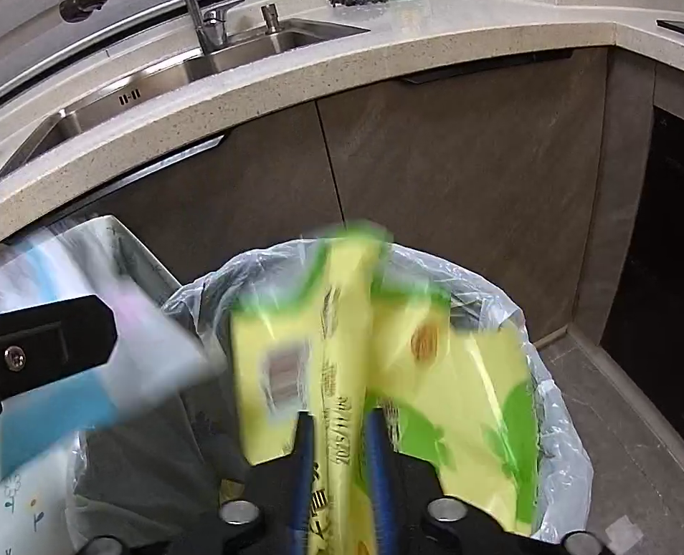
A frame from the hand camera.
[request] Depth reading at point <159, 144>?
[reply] Looks like 427 mm.
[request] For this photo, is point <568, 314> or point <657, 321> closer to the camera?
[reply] point <657, 321>
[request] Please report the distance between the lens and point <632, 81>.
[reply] 555 mm.
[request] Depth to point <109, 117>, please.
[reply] That's 800 mm.
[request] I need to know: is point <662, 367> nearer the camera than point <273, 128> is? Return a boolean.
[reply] false
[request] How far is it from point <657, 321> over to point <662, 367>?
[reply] It's about 105 mm.
